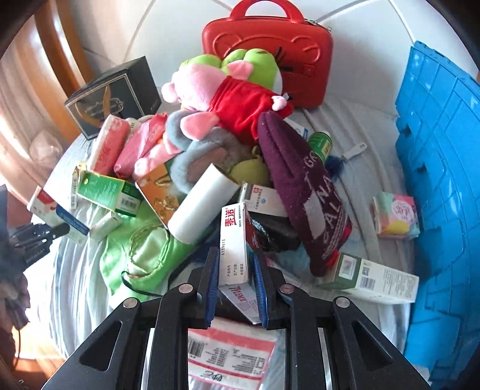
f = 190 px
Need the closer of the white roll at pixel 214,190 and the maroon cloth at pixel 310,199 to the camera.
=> The maroon cloth, by the look of it.
